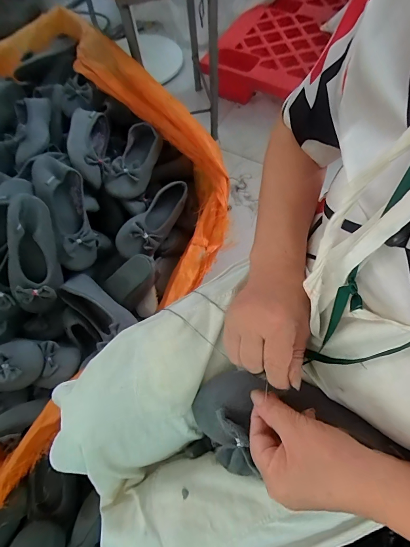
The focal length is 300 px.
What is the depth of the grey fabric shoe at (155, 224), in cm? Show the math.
Opposite edges: (119, 253), (187, 185)
True size across the view: about 23.2 cm
Size in pixels = sqrt((187 - 119)^2 + (253 - 185)^2) = 96 px
Depth = focal length * true size / size in pixels = 300 * 23.2 / 96 = 72.5 cm
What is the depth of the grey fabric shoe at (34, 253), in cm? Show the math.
Opposite edges: (21, 193), (42, 313)
True size across the view: about 24.8 cm
Size in pixels = sqrt((42 - 21)^2 + (313 - 193)^2) = 122 px
Depth = focal length * true size / size in pixels = 300 * 24.8 / 122 = 61.0 cm
